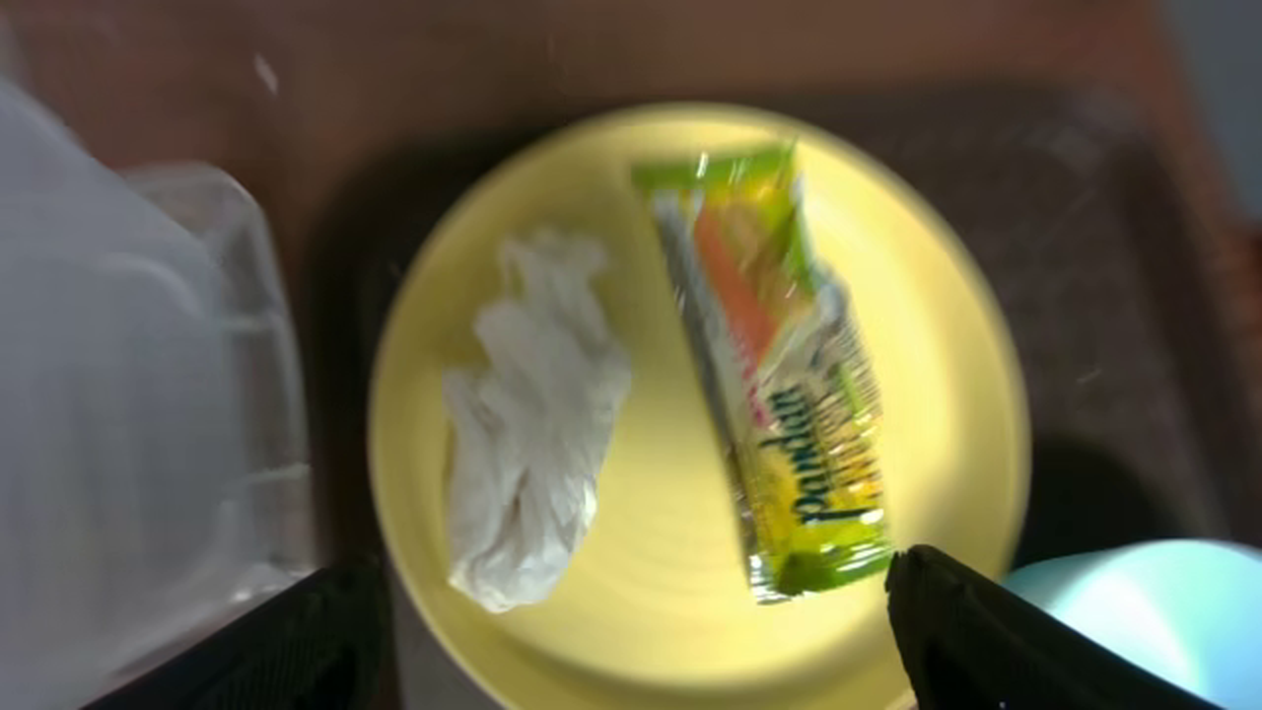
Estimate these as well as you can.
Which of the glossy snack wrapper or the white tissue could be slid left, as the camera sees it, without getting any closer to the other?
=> The white tissue
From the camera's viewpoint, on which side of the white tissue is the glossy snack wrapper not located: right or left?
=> Left
